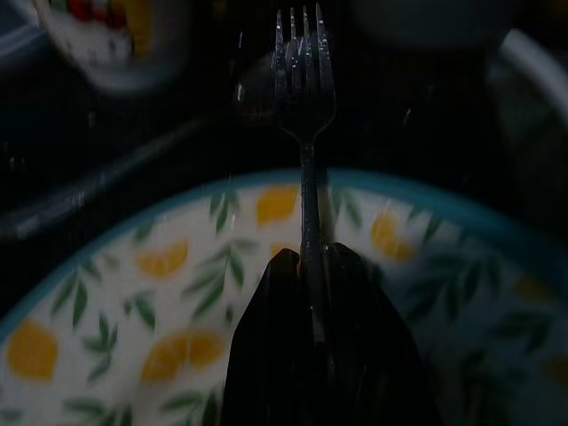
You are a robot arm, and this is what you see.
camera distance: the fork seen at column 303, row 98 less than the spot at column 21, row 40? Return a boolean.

True

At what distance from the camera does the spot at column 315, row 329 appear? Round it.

Roughly 0.08 metres from the viewpoint.

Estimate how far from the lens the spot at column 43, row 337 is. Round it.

Approximately 0.12 metres.

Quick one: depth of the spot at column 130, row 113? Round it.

0.21 metres.

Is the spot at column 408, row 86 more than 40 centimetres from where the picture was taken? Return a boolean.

False

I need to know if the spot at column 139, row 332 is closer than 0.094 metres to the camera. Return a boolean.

False

